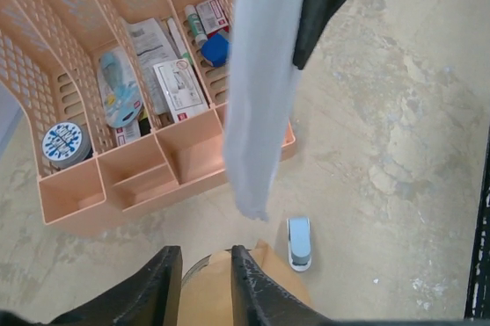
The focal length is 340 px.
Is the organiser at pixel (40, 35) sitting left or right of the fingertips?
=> left
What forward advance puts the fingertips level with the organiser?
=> 13.2 inches
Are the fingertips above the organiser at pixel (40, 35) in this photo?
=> no
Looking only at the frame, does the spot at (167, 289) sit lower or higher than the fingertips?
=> lower
